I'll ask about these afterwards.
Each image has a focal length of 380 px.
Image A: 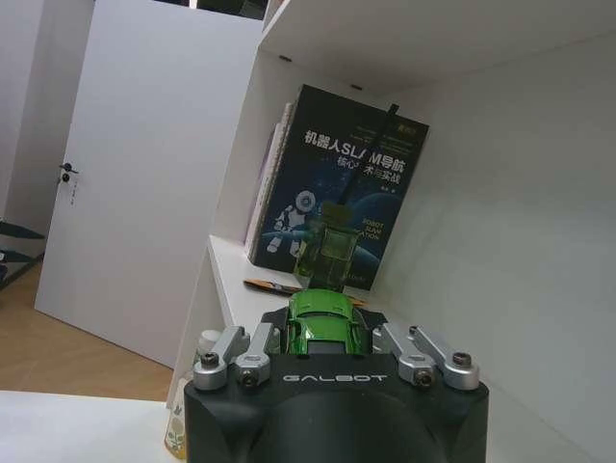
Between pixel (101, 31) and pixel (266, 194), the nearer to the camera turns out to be pixel (266, 194).
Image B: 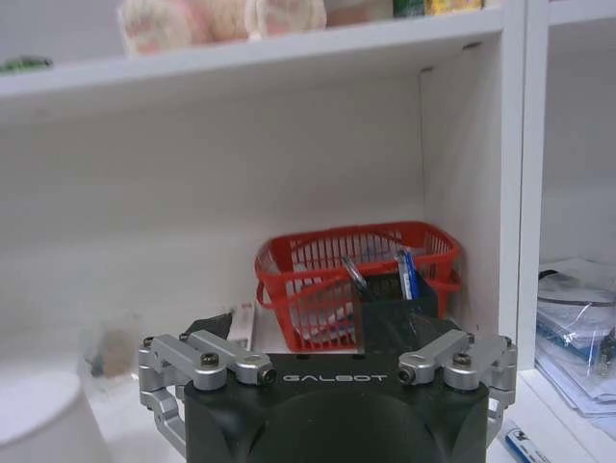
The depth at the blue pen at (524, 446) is 29 cm.
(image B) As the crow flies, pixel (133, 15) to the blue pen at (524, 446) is 49 cm.
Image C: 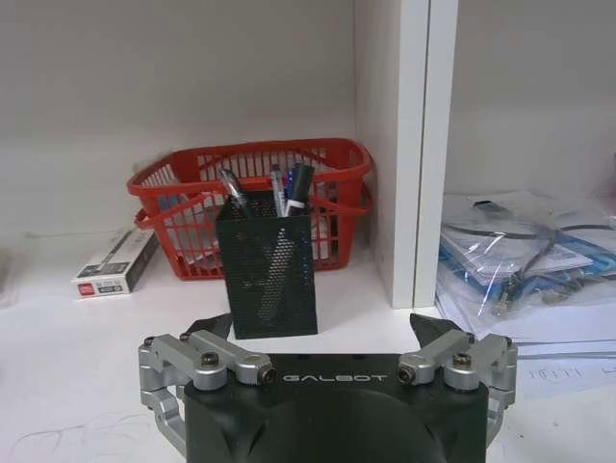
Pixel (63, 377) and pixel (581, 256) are 46 cm apart.
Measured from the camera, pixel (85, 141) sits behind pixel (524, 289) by 20 cm.
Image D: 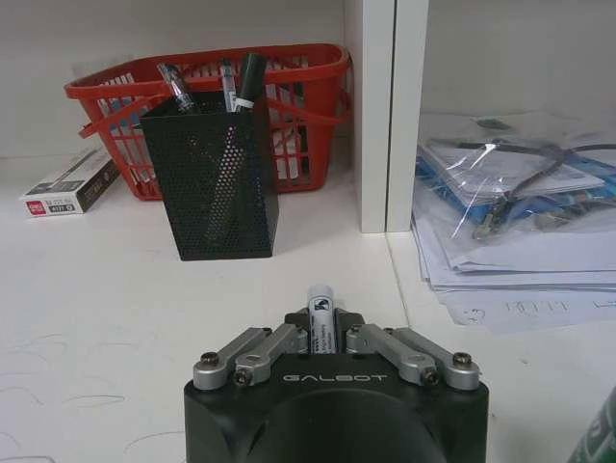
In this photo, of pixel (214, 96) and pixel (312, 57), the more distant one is pixel (312, 57).
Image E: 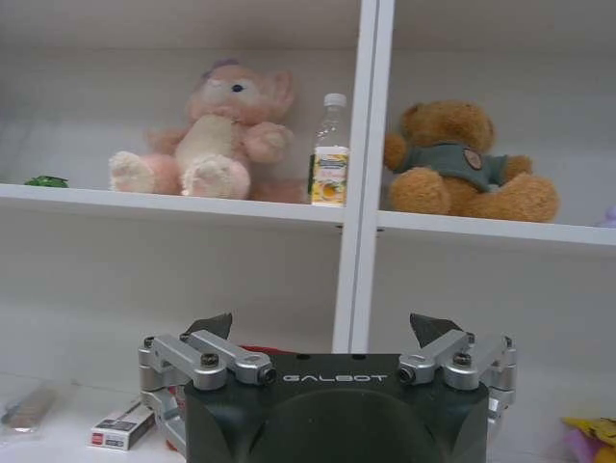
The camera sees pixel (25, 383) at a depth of 70 cm.
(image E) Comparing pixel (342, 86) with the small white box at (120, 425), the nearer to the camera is the small white box at (120, 425).
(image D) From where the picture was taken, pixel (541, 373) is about 18 cm away.
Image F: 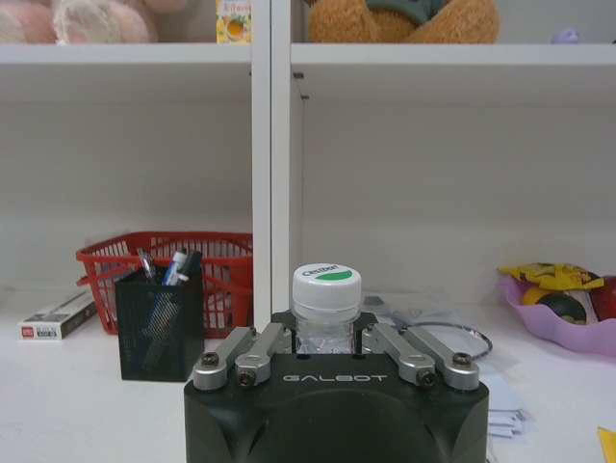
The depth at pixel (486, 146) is 59 cm.
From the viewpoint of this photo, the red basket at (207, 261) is 46 cm away.
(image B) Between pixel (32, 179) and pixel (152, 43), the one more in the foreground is pixel (152, 43).
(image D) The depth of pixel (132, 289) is 27 cm.
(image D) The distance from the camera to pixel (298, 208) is 35 cm.
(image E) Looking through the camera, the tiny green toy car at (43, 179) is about 54 cm away.
